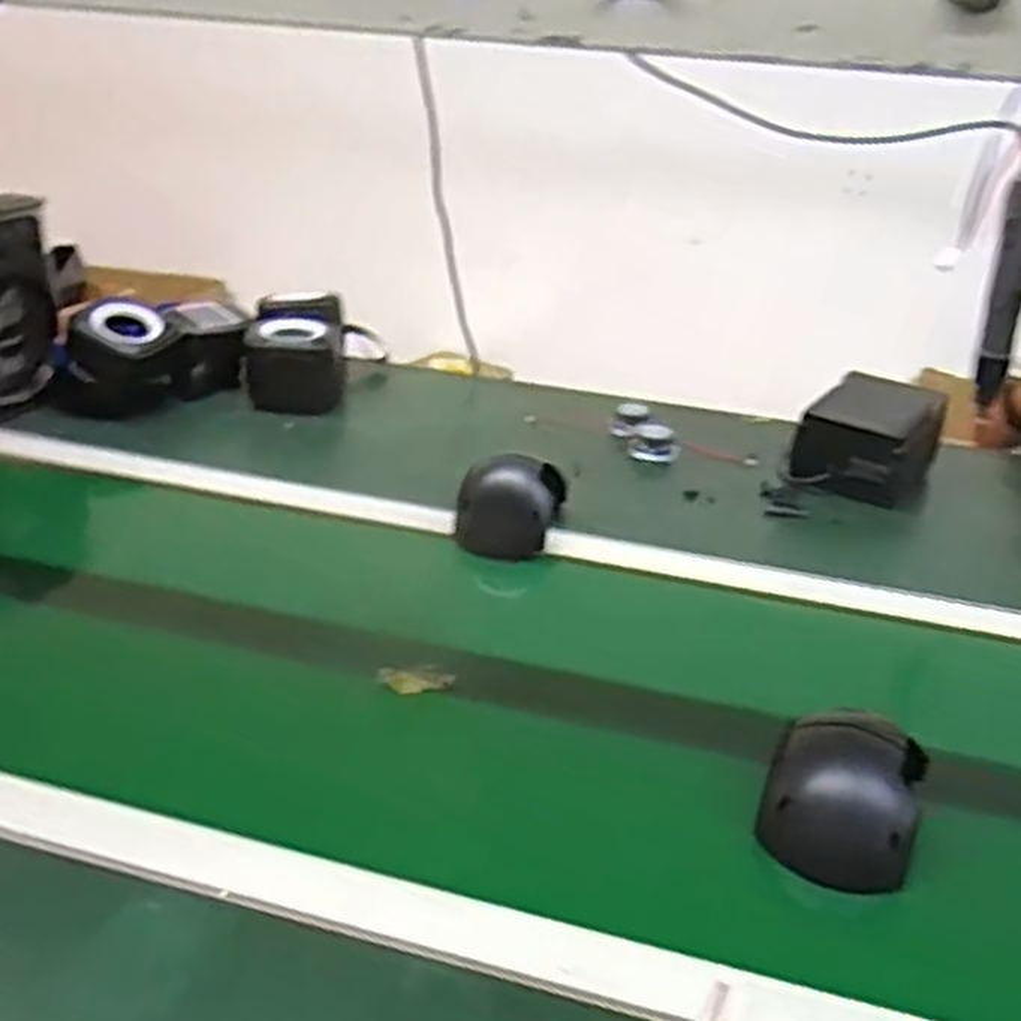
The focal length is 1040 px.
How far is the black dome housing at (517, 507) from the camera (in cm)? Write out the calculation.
Opposite edges: (456, 500), (566, 500)
Physical span ≈ 10.3 cm
Apparent span = 566 − 456 = 110 px
Distance = focal length × physical span / apparent span = 1040 × 10.3 / 110 = 97.4 cm
